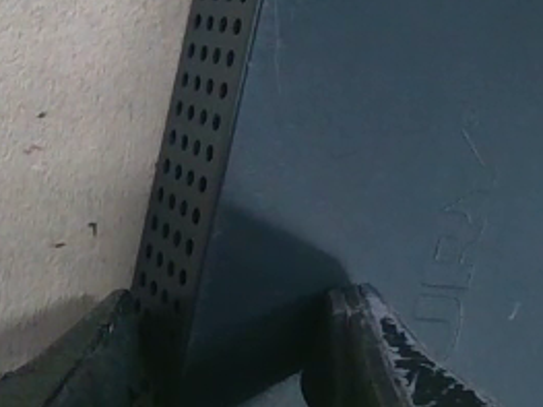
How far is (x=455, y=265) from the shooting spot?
0.16 meters

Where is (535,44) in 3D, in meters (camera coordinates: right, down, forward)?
(0.047, -0.029, 0.156)

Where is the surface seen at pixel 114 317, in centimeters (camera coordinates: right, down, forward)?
(-2.2, 1.6, 12.7)

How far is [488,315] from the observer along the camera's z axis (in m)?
0.17

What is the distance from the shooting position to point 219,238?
0.14 metres

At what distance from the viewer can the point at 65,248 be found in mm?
151

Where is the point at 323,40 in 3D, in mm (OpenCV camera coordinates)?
(8, -25, 136)

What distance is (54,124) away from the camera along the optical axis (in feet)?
0.47

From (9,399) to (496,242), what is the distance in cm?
9.6

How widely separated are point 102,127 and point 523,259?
0.265 ft

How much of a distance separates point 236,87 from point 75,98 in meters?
0.03

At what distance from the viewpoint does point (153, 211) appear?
0.498 ft

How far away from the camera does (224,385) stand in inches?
5.54

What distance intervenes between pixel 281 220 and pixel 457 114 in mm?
37

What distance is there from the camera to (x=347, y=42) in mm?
138

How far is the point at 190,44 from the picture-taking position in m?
0.15

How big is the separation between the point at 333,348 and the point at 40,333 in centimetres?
5.1
